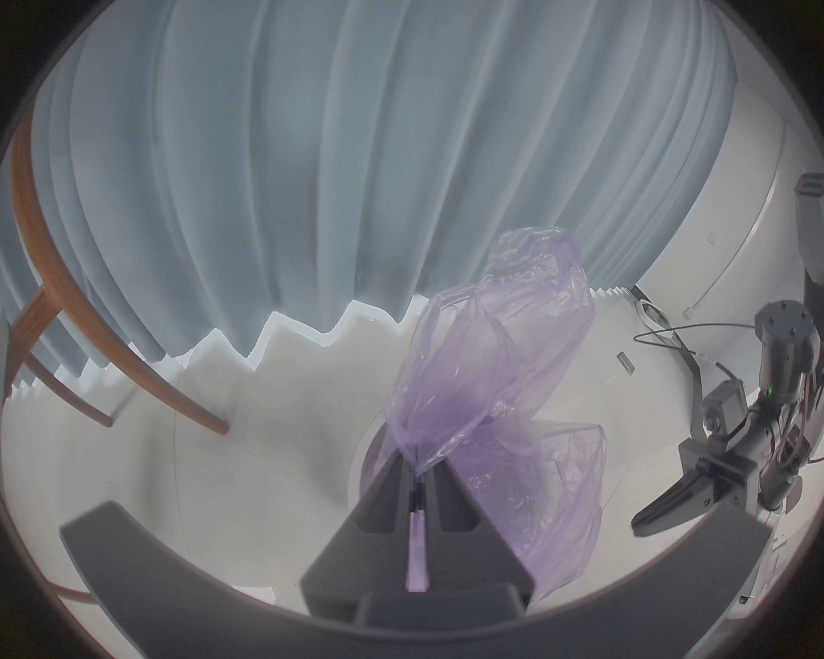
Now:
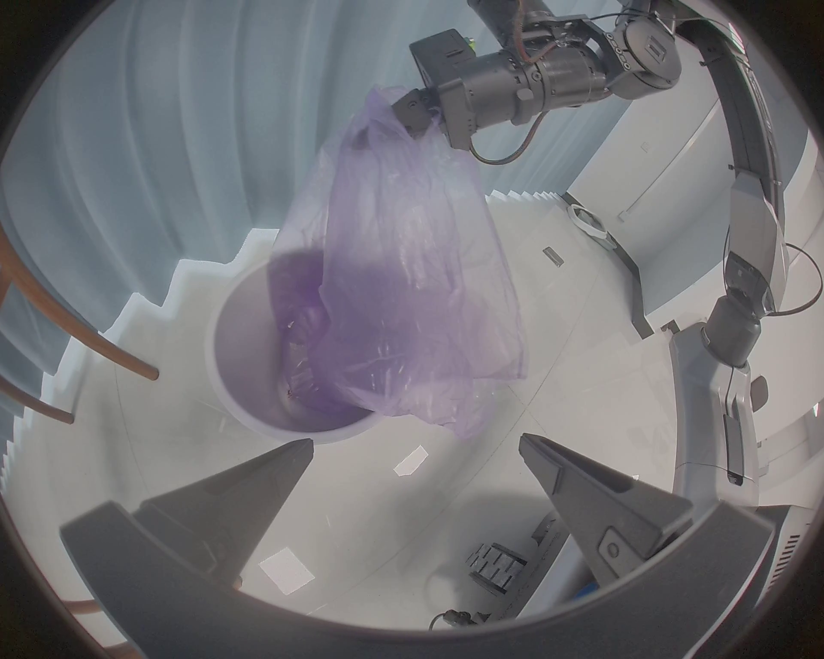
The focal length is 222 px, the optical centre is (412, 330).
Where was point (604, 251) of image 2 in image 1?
[669, 351]
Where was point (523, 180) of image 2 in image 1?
[601, 278]
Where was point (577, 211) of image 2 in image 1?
[645, 307]
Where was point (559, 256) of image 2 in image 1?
[631, 362]
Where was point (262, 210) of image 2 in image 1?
[368, 285]
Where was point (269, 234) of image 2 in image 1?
[371, 311]
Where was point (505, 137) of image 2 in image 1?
[596, 239]
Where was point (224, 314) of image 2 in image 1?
[365, 451]
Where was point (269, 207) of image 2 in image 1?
[379, 287]
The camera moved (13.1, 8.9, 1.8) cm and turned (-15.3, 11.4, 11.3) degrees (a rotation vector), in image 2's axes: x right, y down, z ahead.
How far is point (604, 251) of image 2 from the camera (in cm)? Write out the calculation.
In image 1: (669, 351)
Lens distortion: too large to triangulate
Depth ~ 134.7 cm
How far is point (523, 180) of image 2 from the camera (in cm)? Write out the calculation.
In image 1: (601, 278)
Lens distortion: too large to triangulate
Depth ~ 104.0 cm
